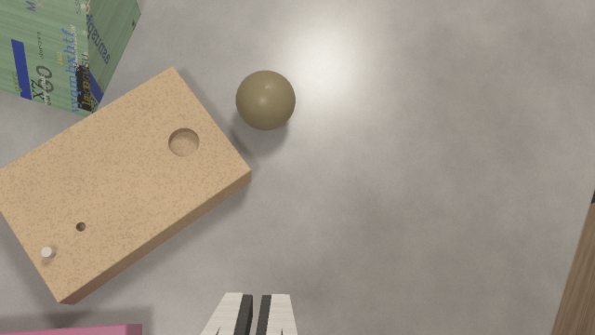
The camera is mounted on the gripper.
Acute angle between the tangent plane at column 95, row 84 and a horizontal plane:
90 deg
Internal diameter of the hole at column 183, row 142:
2 centimeters
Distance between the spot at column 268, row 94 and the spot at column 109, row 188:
11 centimeters
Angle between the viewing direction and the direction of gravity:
18 deg
